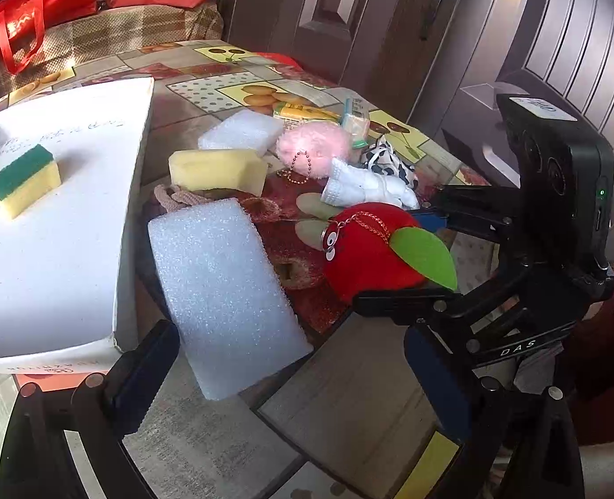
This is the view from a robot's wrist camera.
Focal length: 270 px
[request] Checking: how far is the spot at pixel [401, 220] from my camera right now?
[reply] 0.152 meters
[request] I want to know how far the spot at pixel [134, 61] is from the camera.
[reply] 0.370 meters
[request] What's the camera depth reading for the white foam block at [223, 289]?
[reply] 0.113 meters
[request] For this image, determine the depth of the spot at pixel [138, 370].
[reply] 0.069 meters
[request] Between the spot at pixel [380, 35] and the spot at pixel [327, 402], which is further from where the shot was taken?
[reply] the spot at pixel [380, 35]
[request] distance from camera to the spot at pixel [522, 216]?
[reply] 0.142 meters
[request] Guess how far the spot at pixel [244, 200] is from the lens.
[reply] 0.196 meters
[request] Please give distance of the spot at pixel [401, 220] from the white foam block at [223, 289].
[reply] 0.104 meters
